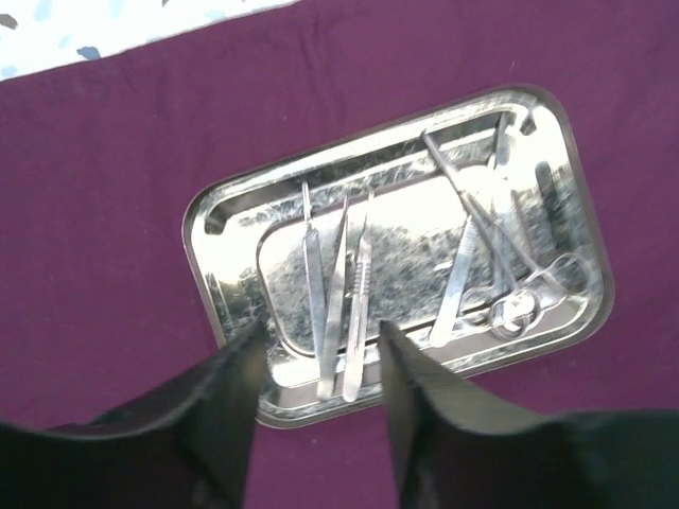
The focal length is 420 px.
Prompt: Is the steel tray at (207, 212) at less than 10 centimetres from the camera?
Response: No.

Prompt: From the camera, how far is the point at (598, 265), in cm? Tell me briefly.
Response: The range from the camera to the point at (598, 265) is 26.0 centimetres.

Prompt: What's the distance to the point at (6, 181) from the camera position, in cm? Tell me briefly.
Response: From where the picture was taken, the point at (6, 181) is about 27.5 centimetres away.

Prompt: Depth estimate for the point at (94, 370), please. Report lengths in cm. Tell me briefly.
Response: The z-distance from the camera to the point at (94, 370) is 27.9 centimetres.

